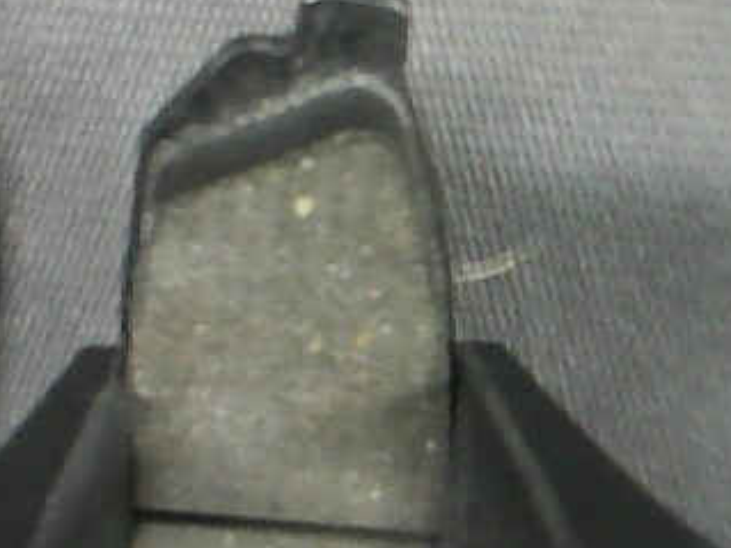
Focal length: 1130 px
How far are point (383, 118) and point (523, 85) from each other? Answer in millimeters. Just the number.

52

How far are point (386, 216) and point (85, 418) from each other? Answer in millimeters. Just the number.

34

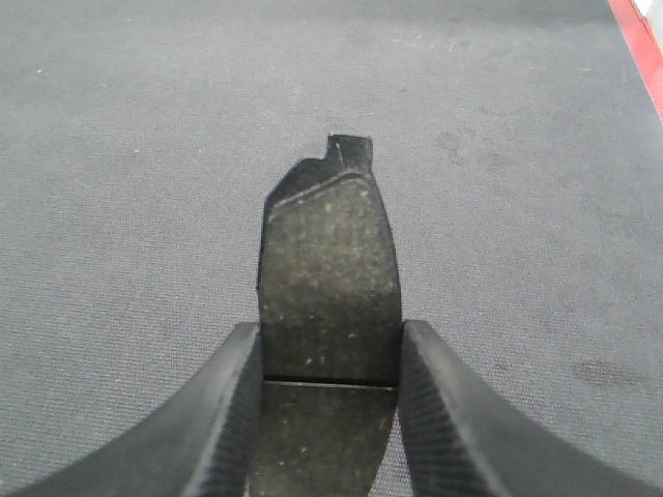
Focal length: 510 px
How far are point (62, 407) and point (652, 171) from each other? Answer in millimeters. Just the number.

463

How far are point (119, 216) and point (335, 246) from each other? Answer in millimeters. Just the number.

325

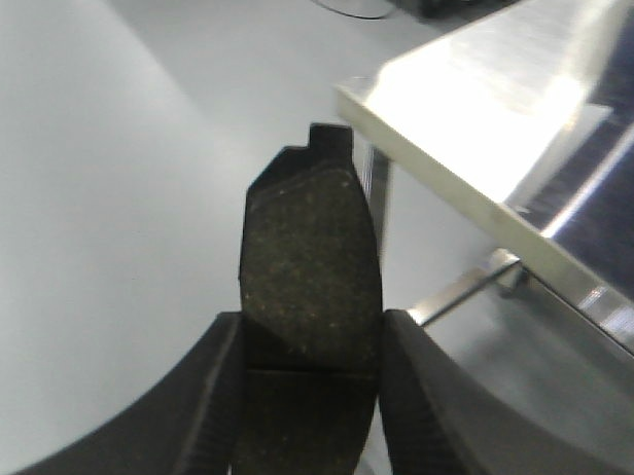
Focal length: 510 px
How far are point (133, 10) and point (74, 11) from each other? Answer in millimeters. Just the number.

263

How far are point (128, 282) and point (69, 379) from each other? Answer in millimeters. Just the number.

264

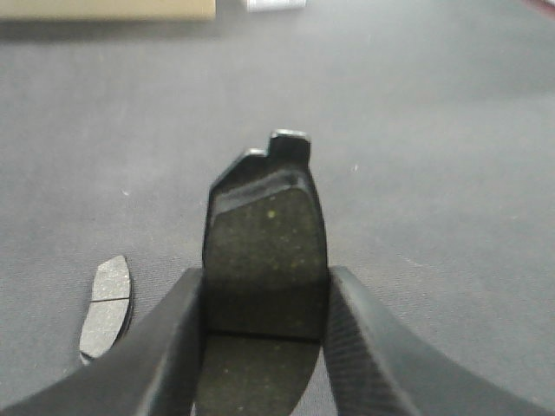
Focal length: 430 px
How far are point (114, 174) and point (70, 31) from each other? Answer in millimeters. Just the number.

478

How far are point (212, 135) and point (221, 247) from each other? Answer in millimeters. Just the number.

478

